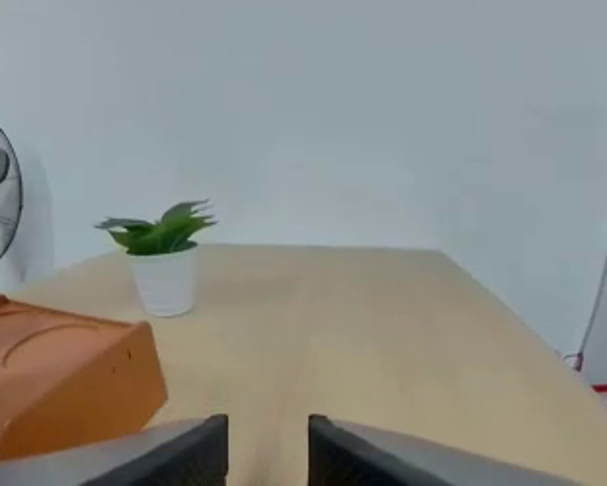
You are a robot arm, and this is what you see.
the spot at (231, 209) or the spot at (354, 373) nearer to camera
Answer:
the spot at (354, 373)
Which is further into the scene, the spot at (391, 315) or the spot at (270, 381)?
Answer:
the spot at (391, 315)
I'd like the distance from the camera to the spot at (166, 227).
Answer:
37.0 cm
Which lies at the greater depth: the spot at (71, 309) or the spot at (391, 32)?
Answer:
the spot at (391, 32)
